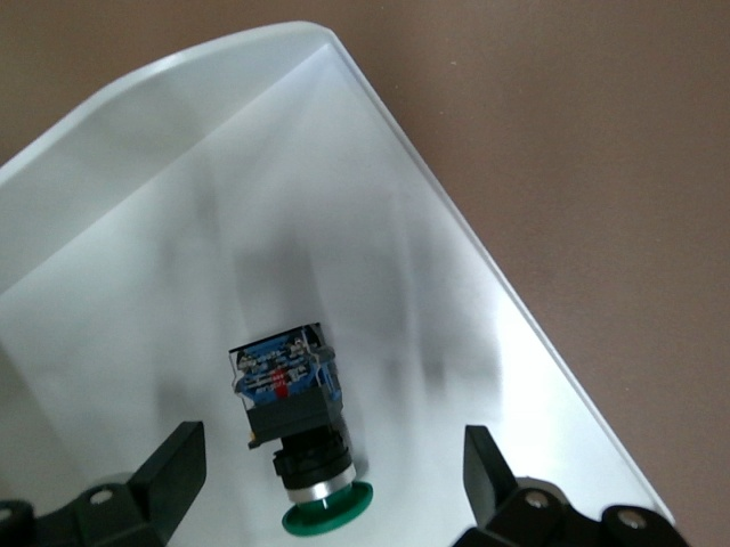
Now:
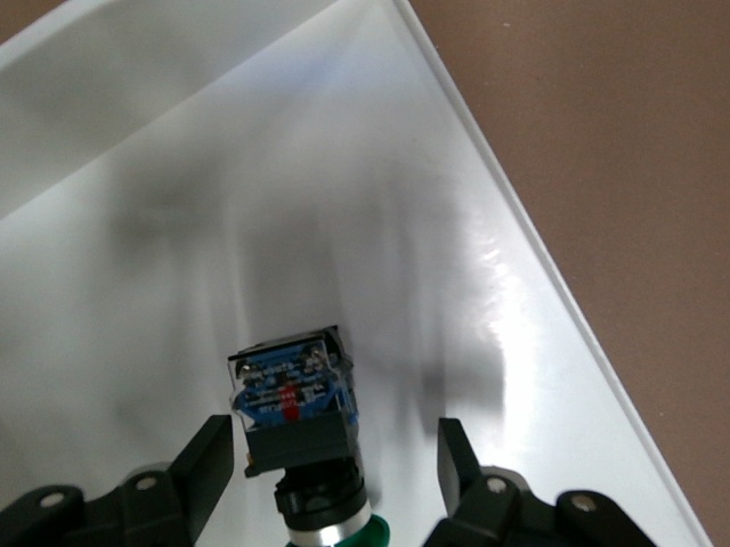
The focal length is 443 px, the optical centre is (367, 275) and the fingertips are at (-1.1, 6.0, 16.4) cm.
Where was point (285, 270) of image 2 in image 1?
[275, 284]
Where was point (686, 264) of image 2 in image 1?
[632, 252]
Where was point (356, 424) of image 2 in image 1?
[339, 400]
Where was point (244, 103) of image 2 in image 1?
[229, 152]
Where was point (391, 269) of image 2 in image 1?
[363, 277]
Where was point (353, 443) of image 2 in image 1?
[336, 415]
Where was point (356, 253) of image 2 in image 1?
[332, 266]
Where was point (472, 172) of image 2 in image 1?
[423, 194]
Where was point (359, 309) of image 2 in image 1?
[338, 308]
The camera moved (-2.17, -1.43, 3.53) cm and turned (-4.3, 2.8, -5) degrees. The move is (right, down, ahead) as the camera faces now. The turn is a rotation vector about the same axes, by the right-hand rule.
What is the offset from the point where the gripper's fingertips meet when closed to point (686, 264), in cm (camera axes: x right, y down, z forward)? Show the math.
Match in image 1: (632, 252)
Lens distortion: small
With the camera's turn undone = (632, 252) rotated by (4.3, -2.8, 5) degrees = (607, 241)
Shift in x = 607 − 686 = -79 px
Pixels from centre = 607 − 367 = 240 px
Depth = (focal length × move right − pixels from centre × move ahead) ÷ shift = (443 × (-2.17) − 240 × 3.53) ÷ (-79) = (-961.31 − 847.2) ÷ (-79) = -1808.51 ÷ (-79) = 22.9 cm
Right of the camera ≈ 16.7 cm
Down from the camera ≈ -0.5 cm
Offset = (right, down, depth) − fingertips = (16.7, -0.5, 22.9) − (-1.1, 6.0, 16.4) = (17.8, -6.5, 6.5) cm
Would closing now pinch that exact spot? no
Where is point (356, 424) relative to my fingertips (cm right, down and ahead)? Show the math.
Match in image 1: (339, 400)
Lens distortion: small
With the camera's turn undone = (339, 400) rotated by (4.3, -2.8, 5) degrees = (309, 362)
Shift in y = 362 − 424 = -62 px
Pixels from centre = 362 − 275 = 87 px
Depth = (focal length × move down − pixels from centre × move ahead) ÷ shift = (443 × (-1.43) − 87 × 3.53) ÷ (-62) = (-633.49 − 307.11) ÷ (-62) = -940.6 ÷ (-62) = 15.2 cm
Right of the camera = (x − centre x) × depth ÷ focal length = (356 − 367) × 15.2 ÷ 443 = -0.4 cm
Down from the camera = (y − centre y) × depth ÷ focal length = (424 − 275) × 15.2 ÷ 443 = 5.1 cm
Offset = (right, down, depth) − fingertips = (-0.4, 5.1, 15.2) − (-1.1, 6.0, 16.4) = (0.7, -0.9, -1.2) cm
Would closing now pinch that exact spot? yes
